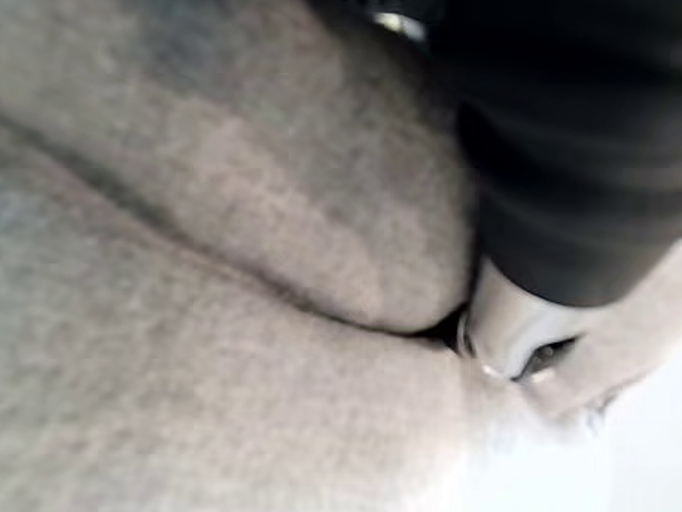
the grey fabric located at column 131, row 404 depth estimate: 0.07 m
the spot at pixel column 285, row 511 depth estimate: 0.07 m
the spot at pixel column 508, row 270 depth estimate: 0.07 m
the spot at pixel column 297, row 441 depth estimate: 0.08 m
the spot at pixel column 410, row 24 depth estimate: 0.08 m
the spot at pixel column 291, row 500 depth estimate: 0.07 m
